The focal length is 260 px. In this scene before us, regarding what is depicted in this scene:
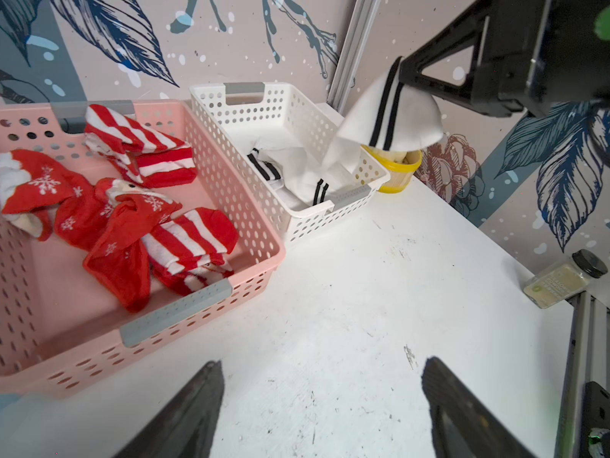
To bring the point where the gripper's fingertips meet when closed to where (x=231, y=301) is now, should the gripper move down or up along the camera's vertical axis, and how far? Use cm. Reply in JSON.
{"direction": "down", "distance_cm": 2.4}

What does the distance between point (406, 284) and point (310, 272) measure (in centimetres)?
15.3

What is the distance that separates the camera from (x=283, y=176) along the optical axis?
40.1 centimetres

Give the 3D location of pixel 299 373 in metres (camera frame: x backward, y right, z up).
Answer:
(-0.277, -0.005, -0.144)

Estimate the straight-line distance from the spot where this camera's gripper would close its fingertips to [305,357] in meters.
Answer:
0.210

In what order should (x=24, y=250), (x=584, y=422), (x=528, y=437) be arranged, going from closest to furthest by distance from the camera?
(x=24, y=250)
(x=528, y=437)
(x=584, y=422)

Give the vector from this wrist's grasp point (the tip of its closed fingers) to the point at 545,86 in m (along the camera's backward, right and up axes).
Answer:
(-0.040, 0.131, 0.124)

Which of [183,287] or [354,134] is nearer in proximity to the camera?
[354,134]

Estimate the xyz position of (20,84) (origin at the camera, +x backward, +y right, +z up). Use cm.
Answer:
(-36.7, -38.4, 18.4)

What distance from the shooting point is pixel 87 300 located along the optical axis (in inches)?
10.59

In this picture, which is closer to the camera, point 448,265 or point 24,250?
point 24,250

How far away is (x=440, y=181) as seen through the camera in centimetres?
63.2

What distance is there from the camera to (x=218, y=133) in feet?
1.232

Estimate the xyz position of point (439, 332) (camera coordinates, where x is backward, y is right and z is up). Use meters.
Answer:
(-0.350, 0.187, -0.135)

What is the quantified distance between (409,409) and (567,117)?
532 mm

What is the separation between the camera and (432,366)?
0.287 feet

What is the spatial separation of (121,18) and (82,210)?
0.939 feet

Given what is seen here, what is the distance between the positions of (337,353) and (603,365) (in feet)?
1.481

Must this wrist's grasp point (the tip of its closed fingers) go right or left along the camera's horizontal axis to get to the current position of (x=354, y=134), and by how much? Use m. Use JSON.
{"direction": "right", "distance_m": 0.041}

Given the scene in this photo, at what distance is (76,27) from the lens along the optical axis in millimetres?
368

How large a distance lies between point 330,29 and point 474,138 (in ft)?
1.425

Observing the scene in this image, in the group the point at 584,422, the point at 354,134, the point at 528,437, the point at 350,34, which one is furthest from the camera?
the point at 350,34

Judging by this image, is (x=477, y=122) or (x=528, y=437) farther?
(x=477, y=122)

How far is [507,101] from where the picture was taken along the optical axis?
0.133m

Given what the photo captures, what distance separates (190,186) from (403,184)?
0.398 meters

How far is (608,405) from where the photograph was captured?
33.1 centimetres

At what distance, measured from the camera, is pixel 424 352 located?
1.074ft
